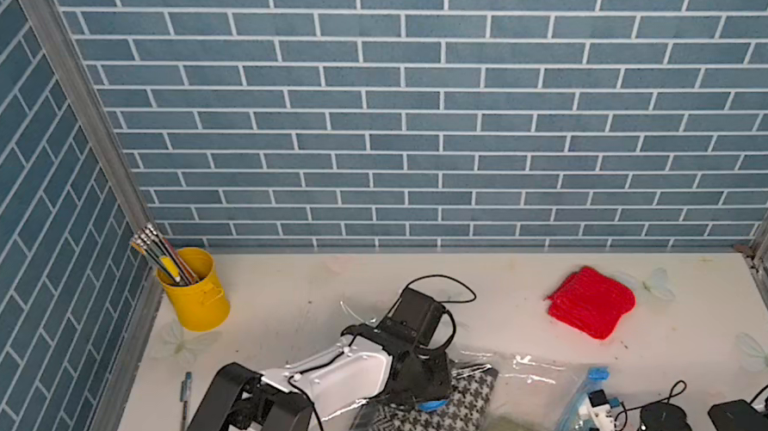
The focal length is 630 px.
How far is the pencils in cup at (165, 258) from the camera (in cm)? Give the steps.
Physical size: about 10.9 cm
Edge pixels: (140, 233), (190, 283)
Apparent size = sqrt((190 - 140)^2 + (283 - 233)^2) = 71 px
Depth = focal length * physical size / apparent size = 630 * 10.9 / 71 = 96.7 cm
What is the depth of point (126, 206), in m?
1.14
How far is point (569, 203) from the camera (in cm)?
118.6
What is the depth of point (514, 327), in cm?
111.3
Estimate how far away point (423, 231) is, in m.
1.24
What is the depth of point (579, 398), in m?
0.94
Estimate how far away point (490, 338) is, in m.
1.10
